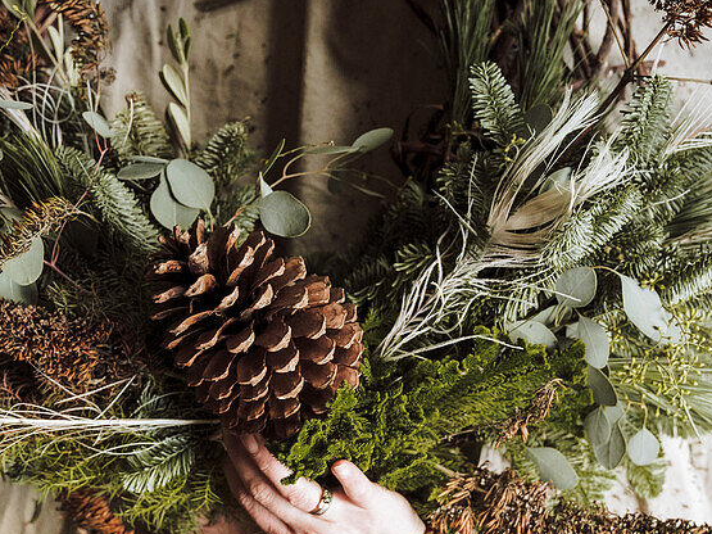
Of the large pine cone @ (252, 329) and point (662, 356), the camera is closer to the large pine cone @ (252, 329).
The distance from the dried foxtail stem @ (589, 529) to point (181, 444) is 0.278 m.
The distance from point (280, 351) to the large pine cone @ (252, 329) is 0.023 m.
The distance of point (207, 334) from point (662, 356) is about 0.324 m.
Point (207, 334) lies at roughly 0.692 m from the camera.
